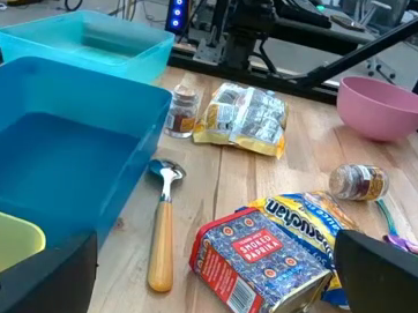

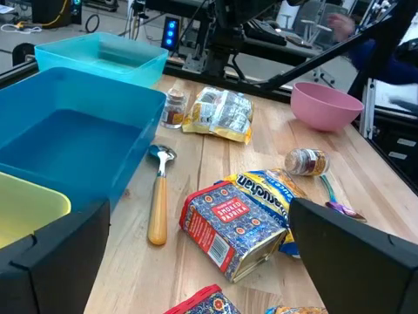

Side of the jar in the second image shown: right.
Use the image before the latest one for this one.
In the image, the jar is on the right.
